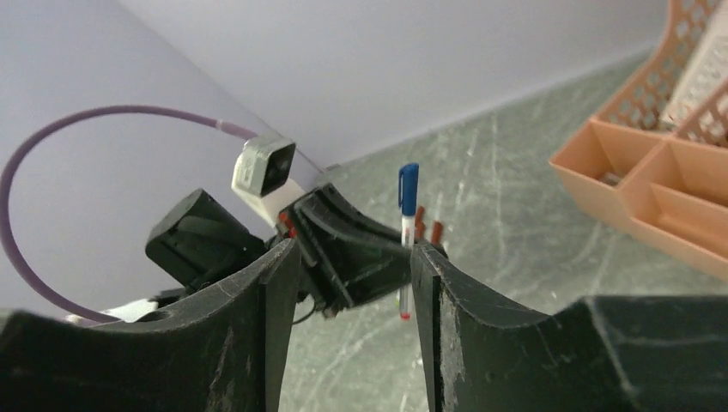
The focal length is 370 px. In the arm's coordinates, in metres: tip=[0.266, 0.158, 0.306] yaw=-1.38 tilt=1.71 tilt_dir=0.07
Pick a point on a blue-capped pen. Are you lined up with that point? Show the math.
Blue-capped pen: at (410, 169)
Going straight down, the gripper lands: below the picture
Gap right in the picture ≈ 0.000 m
Gap up in the picture ≈ 0.119 m
Picture right, in the arm's axes = (cos(yaw), sin(yaw)) = (cos(-1.38), sin(-1.38)) = (0.190, -0.982)
Picture up, in the arm's axes = (-sin(yaw), cos(yaw)) = (0.982, 0.190)
Move = gap right · picture right + gap up · picture up = 0.000 · (0.190, -0.982) + 0.119 · (0.982, 0.190) = (0.117, 0.023) m
Goal = tip + move = (0.266, 0.158) + (0.117, 0.023) = (0.383, 0.181) m
Distance to move = √(0.117² + 0.023²) = 0.119 m
Lined up (within 0.02 m)? 0.119 ≥ 0.02, so no
